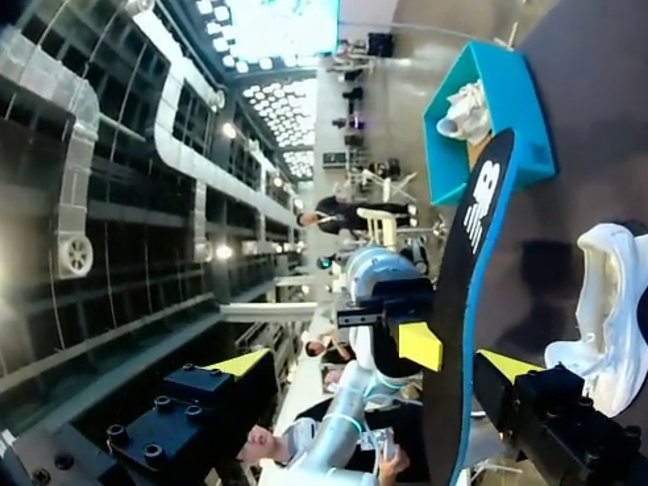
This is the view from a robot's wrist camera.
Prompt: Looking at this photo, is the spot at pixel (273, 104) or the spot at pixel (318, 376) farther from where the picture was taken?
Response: The spot at pixel (273, 104)

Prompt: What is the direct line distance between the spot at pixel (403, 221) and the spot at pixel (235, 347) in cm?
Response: 583 centimeters

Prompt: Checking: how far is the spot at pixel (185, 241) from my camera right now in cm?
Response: 598 centimeters

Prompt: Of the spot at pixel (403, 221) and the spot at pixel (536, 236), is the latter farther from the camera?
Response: No

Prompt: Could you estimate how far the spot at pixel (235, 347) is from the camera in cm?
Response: 716 centimeters

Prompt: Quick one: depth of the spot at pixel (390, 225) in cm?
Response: 297 centimeters

